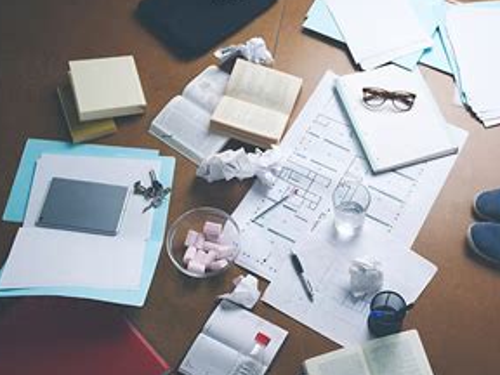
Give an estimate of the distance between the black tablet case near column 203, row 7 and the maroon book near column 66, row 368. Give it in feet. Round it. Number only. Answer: 4
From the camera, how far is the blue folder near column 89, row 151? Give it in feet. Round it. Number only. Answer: 8
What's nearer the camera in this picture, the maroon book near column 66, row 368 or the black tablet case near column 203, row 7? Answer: maroon book
